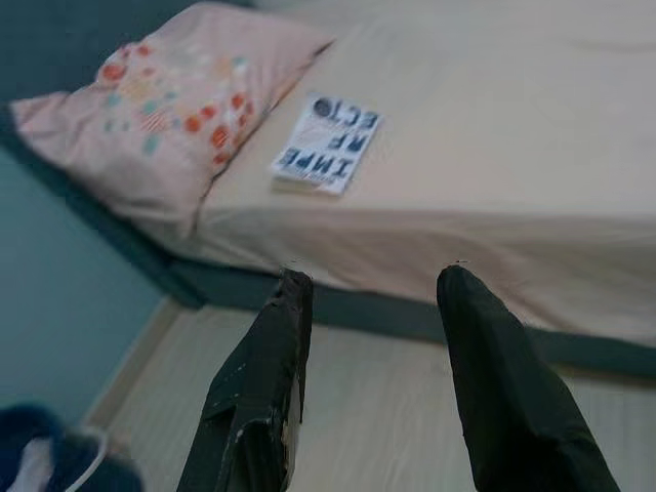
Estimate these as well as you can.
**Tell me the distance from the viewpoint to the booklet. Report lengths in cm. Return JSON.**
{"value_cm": 72.2}

